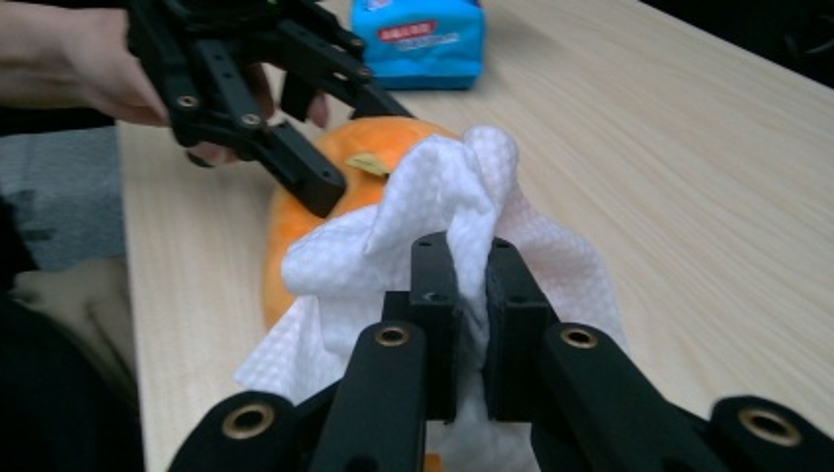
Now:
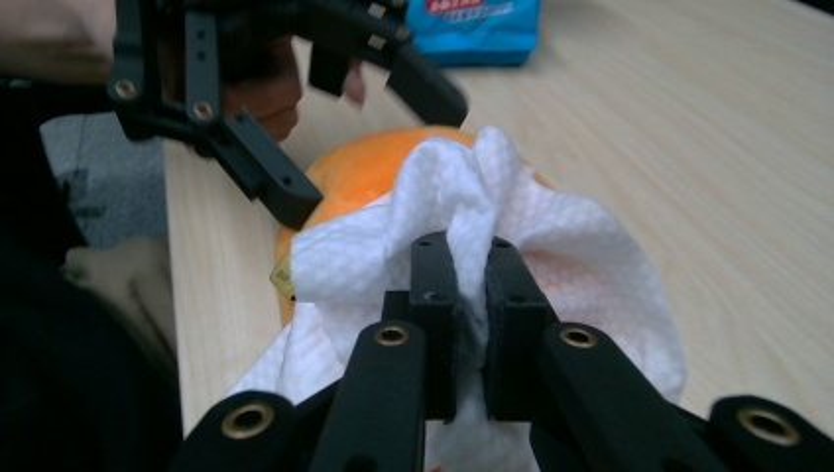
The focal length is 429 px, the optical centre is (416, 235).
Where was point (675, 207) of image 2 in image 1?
[605, 217]
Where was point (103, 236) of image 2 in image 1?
[52, 260]
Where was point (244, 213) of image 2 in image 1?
[206, 228]
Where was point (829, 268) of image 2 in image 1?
[732, 268]
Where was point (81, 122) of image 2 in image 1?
[26, 142]
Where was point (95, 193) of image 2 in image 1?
[43, 215]
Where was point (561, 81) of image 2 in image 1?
[505, 104]
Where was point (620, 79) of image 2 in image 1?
[558, 102]
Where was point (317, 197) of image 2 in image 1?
moved
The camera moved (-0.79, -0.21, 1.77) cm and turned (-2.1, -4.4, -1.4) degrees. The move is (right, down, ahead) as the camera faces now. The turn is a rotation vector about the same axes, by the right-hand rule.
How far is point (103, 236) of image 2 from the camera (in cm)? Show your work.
In image 1: (52, 260)
Lens distortion: small
Corrected for the turn = (52, 260) rotated by (2.1, 4.4, 1.4) degrees = (105, 235)
Disparity in x = 105 - 103 = 2 px, too small to triangulate
Depth ≈ 112.4 cm
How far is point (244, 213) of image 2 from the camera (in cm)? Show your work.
In image 1: (206, 228)
Lens distortion: small
Corrected for the turn = (206, 228) rotated by (2.1, 4.4, 1.4) degrees = (246, 208)
Disparity in y = 208 - 213 = -5 px, too small to triangulate
Depth ≈ 26.2 cm
